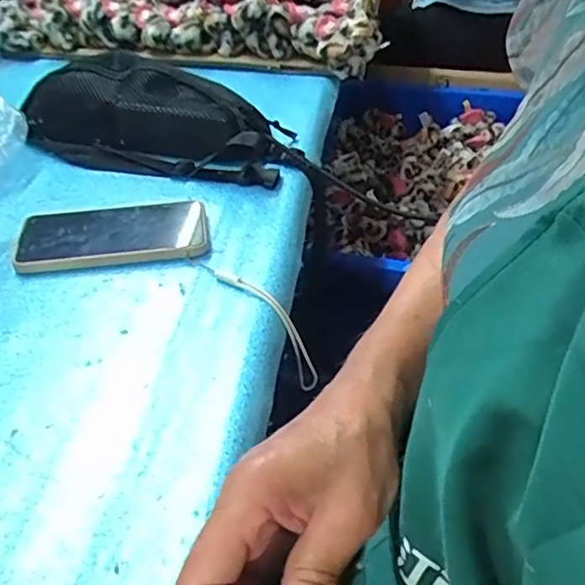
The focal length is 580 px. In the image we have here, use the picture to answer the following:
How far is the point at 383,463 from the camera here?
0.252 m

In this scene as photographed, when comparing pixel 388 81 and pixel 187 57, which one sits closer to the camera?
pixel 187 57

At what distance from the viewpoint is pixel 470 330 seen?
216 millimetres

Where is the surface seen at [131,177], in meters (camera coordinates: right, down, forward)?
(-0.167, -0.119, 0.600)

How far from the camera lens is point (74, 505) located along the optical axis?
0.336 meters

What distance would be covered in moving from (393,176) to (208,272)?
2.136 ft

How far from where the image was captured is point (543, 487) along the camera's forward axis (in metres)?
0.166

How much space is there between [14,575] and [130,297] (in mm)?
215

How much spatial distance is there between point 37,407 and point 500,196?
1.041 ft

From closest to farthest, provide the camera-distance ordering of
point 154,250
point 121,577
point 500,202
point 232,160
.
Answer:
point 500,202, point 121,577, point 154,250, point 232,160

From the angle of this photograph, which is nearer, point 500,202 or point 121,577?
point 500,202

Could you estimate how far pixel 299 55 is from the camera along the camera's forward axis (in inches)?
32.72

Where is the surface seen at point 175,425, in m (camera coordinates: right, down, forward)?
(-0.076, 0.087, 0.377)

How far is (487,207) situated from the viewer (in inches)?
9.06

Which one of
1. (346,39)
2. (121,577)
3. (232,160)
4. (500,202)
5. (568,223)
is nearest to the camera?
(568,223)

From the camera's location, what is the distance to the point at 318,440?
0.818 feet

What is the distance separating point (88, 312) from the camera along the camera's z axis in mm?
448

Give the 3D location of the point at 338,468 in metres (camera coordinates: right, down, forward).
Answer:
(0.019, 0.074, 0.243)

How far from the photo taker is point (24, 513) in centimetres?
33.2

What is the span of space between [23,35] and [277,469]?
738 mm

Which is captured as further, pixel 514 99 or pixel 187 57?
pixel 514 99

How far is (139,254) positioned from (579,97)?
0.372 meters

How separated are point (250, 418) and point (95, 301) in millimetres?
167
